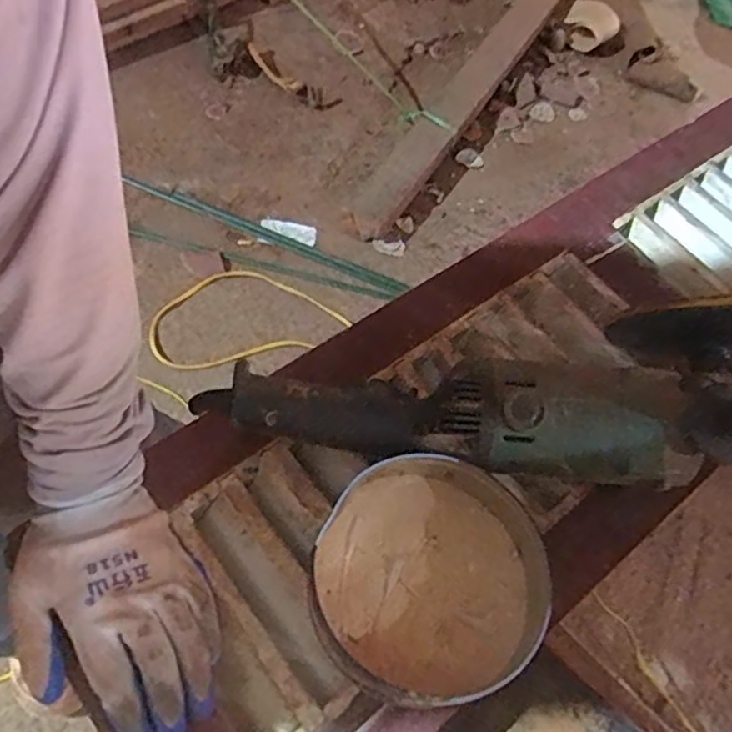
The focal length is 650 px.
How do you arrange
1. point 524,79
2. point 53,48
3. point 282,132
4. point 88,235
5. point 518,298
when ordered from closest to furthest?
1. point 53,48
2. point 88,235
3. point 518,298
4. point 282,132
5. point 524,79

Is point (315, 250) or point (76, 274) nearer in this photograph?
point (76, 274)

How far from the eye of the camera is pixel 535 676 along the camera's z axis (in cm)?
48.4

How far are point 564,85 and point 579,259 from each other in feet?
5.13

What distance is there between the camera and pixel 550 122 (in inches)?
73.97

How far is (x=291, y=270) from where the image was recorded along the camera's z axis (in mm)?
1511

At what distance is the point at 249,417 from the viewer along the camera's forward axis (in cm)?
44.5

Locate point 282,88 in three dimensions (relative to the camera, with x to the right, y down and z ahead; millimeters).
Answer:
(-228, -755, 1781)

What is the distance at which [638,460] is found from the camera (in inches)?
17.47

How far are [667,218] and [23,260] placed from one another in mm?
613

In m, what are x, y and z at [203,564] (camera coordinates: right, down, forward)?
(-0.109, 0.134, 0.441)

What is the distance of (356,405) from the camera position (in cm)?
45.5

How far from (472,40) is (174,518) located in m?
1.95

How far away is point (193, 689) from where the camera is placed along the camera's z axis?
386 mm

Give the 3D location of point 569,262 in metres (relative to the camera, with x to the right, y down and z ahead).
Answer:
(0.193, -0.098, 0.620)

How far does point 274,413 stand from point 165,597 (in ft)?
0.44

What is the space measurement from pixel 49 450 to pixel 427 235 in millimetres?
1324

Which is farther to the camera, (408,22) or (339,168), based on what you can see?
(408,22)

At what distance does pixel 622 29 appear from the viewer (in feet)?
6.75

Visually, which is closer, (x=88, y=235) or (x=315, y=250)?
(x=88, y=235)

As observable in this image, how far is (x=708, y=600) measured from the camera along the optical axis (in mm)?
1290

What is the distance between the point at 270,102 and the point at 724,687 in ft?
5.56

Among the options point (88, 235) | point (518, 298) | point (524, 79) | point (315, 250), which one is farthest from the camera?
point (524, 79)
